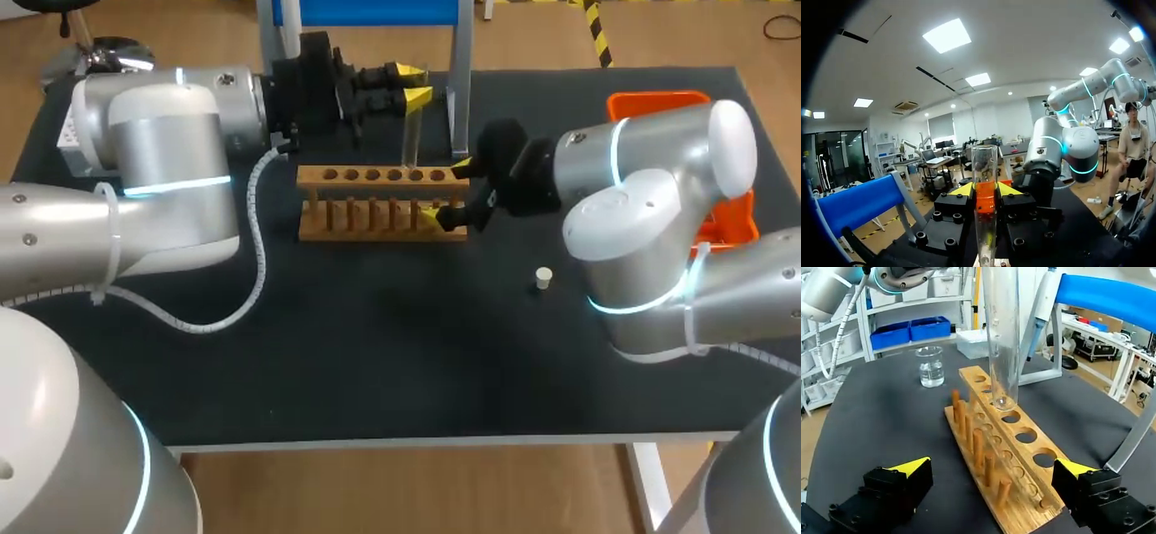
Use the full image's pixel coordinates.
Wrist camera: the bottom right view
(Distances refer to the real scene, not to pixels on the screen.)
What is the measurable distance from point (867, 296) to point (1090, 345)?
11.049ft

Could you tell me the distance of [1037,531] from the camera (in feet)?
0.458

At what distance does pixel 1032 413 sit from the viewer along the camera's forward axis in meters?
0.313

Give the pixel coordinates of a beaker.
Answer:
[929,366]

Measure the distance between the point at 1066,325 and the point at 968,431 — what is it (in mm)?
2043

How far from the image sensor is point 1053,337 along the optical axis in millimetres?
378

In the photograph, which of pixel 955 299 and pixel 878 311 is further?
pixel 955 299

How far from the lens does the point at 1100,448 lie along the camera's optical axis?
8.93 inches

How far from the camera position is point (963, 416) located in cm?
22.6

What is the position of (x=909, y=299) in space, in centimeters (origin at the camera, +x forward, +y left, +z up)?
(132.7, 67.6, 94.9)

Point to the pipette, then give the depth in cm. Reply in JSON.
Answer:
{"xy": [1046, 300], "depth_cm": 25.7}

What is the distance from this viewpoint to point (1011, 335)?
12.0 cm

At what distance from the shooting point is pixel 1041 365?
0.496 meters

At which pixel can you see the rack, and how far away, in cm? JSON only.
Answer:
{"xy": [1011, 461], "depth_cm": 20.9}

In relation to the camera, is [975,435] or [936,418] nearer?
[975,435]

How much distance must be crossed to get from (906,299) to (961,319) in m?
0.931

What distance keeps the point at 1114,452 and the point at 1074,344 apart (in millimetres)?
3015

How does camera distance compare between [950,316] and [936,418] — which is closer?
[936,418]

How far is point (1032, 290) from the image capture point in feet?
7.399

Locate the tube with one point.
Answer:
(1001, 316)

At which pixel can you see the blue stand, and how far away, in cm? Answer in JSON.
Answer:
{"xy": [1115, 299], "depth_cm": 16.0}

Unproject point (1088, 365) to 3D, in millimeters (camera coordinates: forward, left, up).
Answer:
(2519, -1910, 628)
